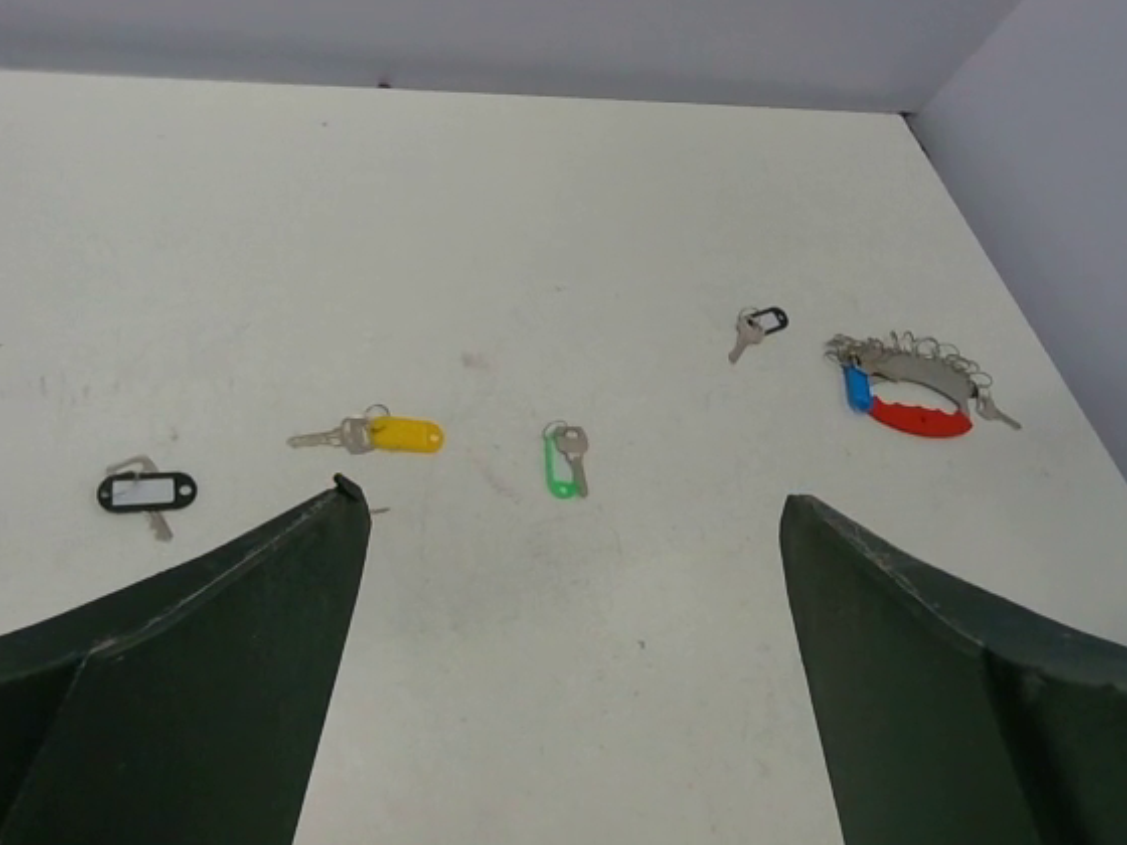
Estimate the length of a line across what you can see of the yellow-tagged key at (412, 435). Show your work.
True size ~ 4.6 cm
Opposite edges: (372, 432), (444, 438)
Apparent size = sqrt((444 - 372)**2 + (438 - 432)**2) = 72 px
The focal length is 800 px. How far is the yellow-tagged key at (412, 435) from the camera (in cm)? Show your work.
Depth = focal length * true size / apparent size = 800 * 4.6 / 72 = 51.1 cm
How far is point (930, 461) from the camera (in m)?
0.68
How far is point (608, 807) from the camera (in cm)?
45.2
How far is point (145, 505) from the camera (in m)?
0.43
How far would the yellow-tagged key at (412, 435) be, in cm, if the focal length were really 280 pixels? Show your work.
Depth = focal length * true size / apparent size = 280 * 4.6 / 72 = 17.9 cm
